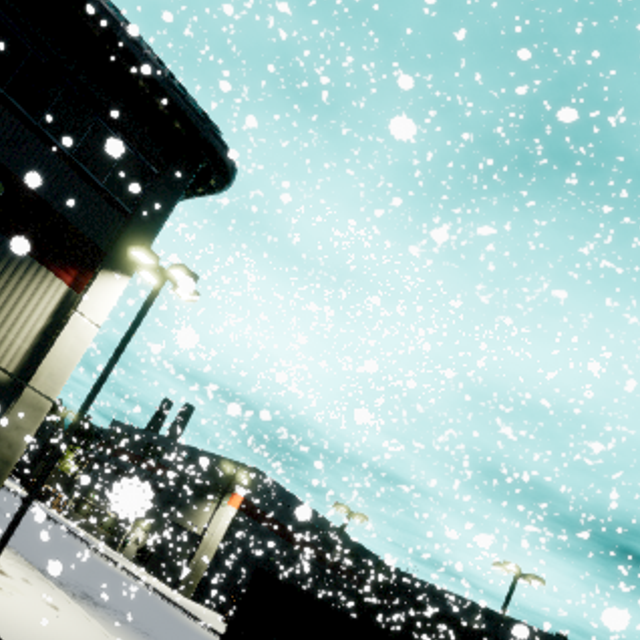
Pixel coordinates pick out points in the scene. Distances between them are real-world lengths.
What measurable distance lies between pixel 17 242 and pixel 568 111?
16.2ft

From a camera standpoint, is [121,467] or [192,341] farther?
[121,467]

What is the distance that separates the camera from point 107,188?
18528 mm

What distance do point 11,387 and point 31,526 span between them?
2441cm

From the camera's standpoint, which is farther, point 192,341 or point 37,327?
point 37,327

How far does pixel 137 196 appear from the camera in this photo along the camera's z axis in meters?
19.3

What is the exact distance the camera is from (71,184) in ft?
57.7

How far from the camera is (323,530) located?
54.4m

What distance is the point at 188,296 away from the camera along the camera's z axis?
19.5 meters

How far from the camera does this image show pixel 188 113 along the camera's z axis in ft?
61.6

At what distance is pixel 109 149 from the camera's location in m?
5.35

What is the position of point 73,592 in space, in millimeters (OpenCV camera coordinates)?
(-9177, 10093, 21857)

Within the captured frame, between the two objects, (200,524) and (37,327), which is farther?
(200,524)

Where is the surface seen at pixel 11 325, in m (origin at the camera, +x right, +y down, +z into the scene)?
(-8.37, 0.11, 16.37)

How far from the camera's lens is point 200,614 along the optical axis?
3732 cm

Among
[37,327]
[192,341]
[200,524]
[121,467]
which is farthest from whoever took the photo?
[121,467]

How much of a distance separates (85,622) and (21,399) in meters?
6.57

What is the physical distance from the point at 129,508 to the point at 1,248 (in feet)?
54.0

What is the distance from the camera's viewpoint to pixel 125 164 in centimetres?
1894

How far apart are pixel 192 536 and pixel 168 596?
11.5 metres

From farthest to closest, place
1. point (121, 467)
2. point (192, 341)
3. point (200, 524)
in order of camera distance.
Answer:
point (121, 467) > point (200, 524) > point (192, 341)

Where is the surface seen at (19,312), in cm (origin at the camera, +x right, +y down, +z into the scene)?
(-820, -22, 1653)

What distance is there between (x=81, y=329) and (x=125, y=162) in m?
5.14
